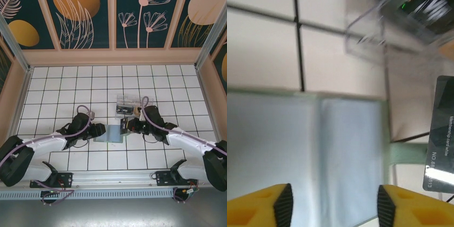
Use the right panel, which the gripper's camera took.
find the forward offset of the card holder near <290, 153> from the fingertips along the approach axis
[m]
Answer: Estimated 0.036 metres.
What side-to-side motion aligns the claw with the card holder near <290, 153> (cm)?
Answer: It's 2.6 centimetres to the left.
